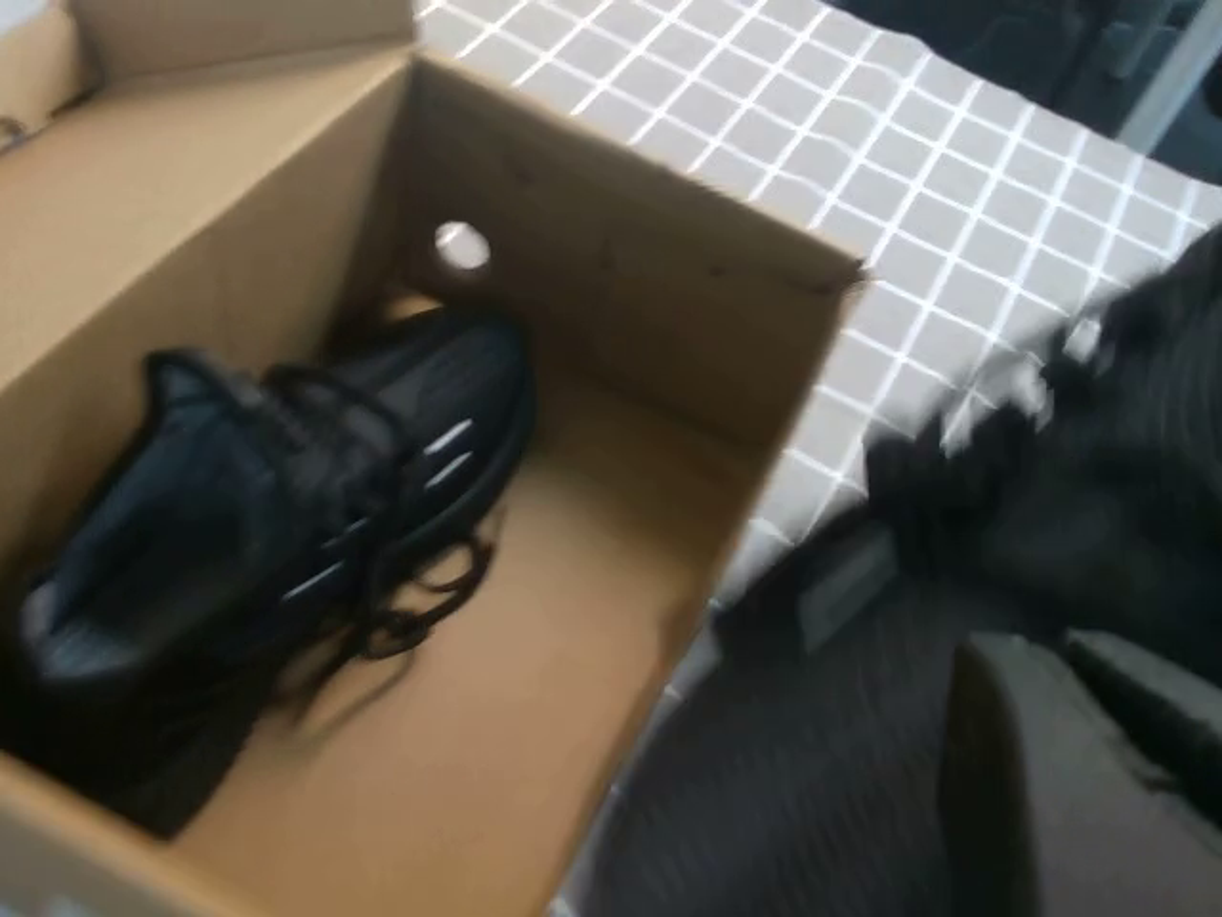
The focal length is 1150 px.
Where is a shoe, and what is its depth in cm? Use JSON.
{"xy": [256, 530], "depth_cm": 37.8}
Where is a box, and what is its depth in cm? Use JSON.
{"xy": [264, 170], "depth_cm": 40.8}
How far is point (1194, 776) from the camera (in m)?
0.083
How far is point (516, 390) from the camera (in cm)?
48.7
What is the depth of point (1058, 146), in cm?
75.9
